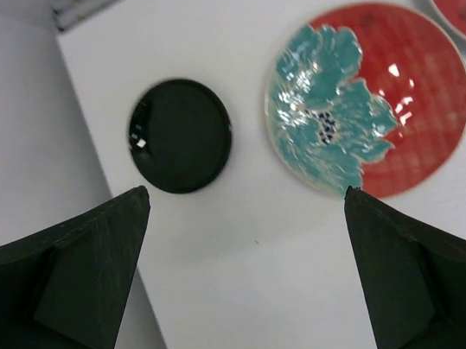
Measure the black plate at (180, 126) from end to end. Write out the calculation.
Physical size ≈ 14.7 cm
Endpoints: (180, 79), (180, 193)
Apparent size = 193 − 79 = 114 px
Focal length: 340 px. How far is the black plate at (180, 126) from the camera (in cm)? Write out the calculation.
Distance = focal length × physical size ÷ apparent size = 340 × 14.7 ÷ 114 = 43.8 cm
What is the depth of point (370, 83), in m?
0.38
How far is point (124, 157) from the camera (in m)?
0.48
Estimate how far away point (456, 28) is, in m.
0.34
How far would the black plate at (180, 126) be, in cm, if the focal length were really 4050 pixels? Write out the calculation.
Distance = focal length × physical size ÷ apparent size = 4050 × 14.7 ÷ 114 = 522.2 cm
